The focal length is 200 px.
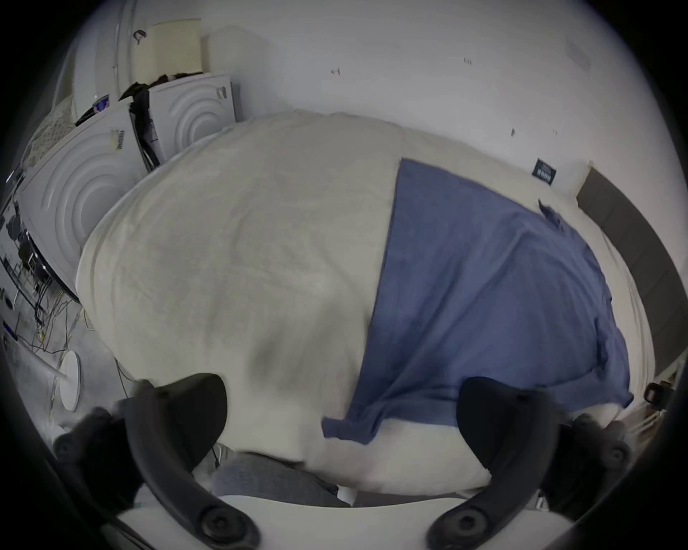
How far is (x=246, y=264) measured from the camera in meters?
0.21

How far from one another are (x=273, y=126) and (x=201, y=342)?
79.1 centimetres

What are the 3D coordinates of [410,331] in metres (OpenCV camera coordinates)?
(0.061, 0.051, 0.178)

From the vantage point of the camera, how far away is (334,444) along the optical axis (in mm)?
124

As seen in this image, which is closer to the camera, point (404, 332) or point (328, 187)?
point (404, 332)

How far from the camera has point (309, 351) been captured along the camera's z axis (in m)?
0.16

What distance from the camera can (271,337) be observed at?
0.17 meters

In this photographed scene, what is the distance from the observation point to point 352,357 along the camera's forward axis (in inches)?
6.45

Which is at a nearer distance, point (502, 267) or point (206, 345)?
point (206, 345)

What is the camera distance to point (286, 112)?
0.84 metres

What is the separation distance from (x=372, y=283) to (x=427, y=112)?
1077mm

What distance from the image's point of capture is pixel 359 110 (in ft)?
2.76

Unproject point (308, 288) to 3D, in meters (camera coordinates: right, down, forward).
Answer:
(-0.035, 0.012, 0.199)

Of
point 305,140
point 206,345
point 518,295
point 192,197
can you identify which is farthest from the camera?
point 305,140

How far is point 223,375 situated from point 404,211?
301 mm

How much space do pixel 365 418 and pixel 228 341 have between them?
136 millimetres

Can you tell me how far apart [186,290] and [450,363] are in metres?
0.28

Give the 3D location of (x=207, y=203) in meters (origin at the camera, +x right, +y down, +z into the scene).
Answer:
(-0.231, -0.124, 0.282)

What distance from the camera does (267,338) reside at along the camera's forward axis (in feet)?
0.55

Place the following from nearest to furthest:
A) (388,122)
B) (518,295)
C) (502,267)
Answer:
(518,295), (502,267), (388,122)

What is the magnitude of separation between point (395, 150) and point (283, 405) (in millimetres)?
579

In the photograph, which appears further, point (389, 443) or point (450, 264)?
point (450, 264)

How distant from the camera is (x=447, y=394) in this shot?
14.4 cm
